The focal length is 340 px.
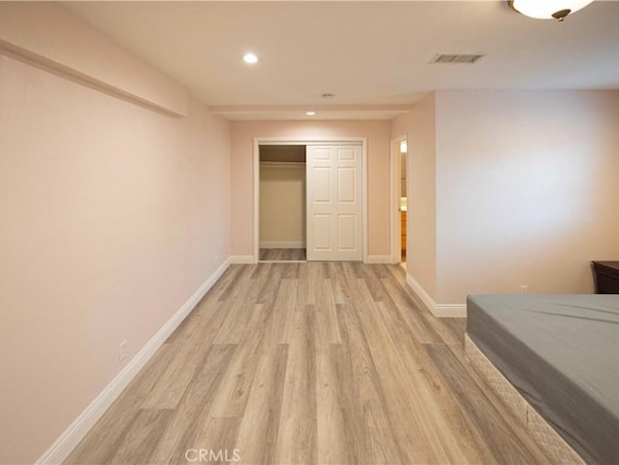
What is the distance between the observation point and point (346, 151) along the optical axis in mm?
5818

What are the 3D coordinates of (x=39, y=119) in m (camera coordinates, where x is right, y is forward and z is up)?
(-1.28, 1.60, 0.54)

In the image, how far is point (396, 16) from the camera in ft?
6.29

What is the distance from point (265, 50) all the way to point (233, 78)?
31.4 inches

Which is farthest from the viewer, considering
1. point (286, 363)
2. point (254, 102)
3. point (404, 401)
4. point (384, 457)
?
point (254, 102)

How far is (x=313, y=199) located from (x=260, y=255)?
160 centimetres

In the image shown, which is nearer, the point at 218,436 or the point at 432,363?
the point at 218,436

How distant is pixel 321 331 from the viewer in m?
3.21

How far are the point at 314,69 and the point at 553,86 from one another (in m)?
2.40

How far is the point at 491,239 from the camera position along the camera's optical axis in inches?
142

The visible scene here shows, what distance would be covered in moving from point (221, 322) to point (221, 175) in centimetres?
247

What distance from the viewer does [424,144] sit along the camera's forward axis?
12.8ft

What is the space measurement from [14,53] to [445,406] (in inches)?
115

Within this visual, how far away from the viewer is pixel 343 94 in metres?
3.71

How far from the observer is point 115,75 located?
7.04 feet

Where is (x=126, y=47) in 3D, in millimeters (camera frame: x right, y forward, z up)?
(-1237, 2278, 1251)

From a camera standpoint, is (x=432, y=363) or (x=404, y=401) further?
(x=432, y=363)

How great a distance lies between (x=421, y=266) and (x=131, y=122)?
336cm

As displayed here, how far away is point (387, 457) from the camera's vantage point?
67.8 inches

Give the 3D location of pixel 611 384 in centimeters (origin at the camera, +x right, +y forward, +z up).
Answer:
(122, 139, -62)

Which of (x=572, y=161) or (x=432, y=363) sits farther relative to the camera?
(x=572, y=161)

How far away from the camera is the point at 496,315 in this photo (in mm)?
2139

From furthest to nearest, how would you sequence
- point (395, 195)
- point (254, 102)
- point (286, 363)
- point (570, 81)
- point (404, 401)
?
point (395, 195), point (254, 102), point (570, 81), point (286, 363), point (404, 401)
